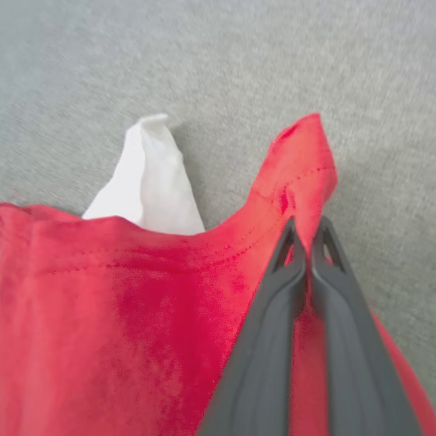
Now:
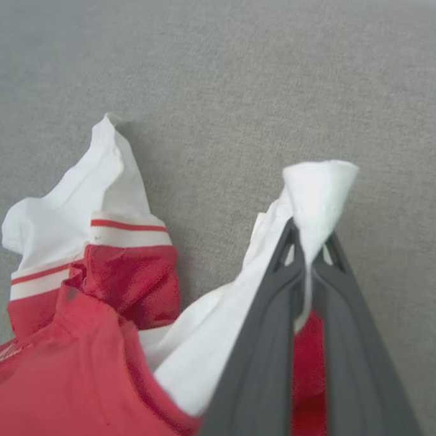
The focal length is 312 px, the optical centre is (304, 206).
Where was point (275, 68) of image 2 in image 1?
[422, 64]
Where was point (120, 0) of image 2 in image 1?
out of view
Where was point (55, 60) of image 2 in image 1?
[112, 16]
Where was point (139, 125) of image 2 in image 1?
[213, 130]
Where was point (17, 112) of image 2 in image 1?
[62, 85]
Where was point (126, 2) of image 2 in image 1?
out of view
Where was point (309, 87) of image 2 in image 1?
out of view
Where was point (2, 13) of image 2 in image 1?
out of view
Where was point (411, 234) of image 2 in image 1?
out of view
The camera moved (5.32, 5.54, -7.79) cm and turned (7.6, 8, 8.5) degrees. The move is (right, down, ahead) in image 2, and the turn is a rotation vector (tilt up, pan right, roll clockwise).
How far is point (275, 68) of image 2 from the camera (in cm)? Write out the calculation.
Match in image 1: (422, 64)
Lens distortion: small
Without the rotation = (422, 64) rotated by (-7.6, -8, -8.5) degrees = (353, 104)
Shift in x = 353 - 275 = 78 px
Pixels from centre = 353 - 304 = 49 px
Depth = (focal length · move right - pixels from centre · move ahead) / shift = (312 · 5.32 - 49 · (-7.79)) / 78 = (1659.84 - (-381.71)) / 78 = 2041.55 / 78 = 26.2 cm
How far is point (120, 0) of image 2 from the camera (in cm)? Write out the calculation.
Match in image 1: out of view, so can't triangulate
Depth by eye ≈ 32.2 cm
